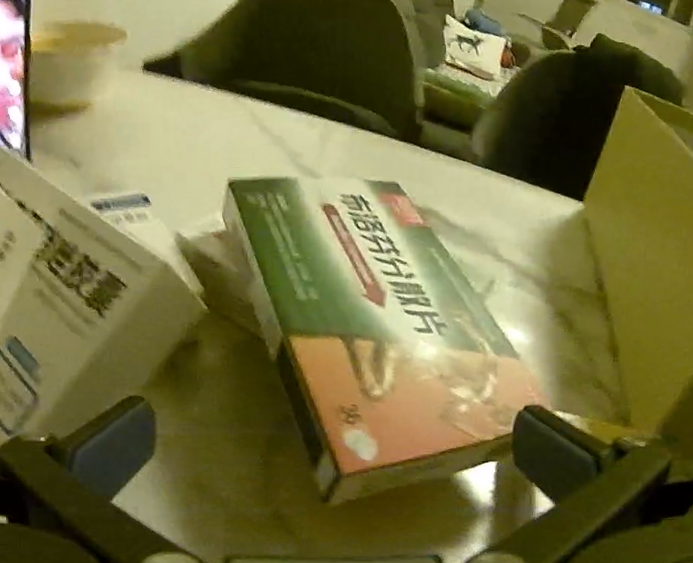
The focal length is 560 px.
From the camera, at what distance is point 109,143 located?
0.381m

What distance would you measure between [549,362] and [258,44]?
0.945 meters

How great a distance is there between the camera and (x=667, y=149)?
27.5 cm

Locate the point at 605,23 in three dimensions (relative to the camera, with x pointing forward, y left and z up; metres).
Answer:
(3.678, -2.015, 1.992)

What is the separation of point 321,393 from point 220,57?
0.962 metres

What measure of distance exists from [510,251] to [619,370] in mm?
122

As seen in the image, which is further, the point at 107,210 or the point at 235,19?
the point at 235,19

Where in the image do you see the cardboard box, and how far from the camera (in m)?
[654, 276], 0.258 m

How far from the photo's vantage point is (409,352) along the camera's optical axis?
182mm

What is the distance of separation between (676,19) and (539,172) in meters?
3.920

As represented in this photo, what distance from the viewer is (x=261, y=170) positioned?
39.5 cm

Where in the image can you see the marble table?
(301, 126)

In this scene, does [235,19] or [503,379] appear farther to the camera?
[235,19]

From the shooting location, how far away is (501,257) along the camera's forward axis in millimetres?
357

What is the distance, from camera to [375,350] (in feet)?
0.584

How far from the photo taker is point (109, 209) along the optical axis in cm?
25.1

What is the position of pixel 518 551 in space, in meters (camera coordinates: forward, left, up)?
(0.065, -0.023, -0.035)

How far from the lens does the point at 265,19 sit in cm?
100.5

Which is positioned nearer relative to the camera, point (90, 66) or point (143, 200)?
point (143, 200)
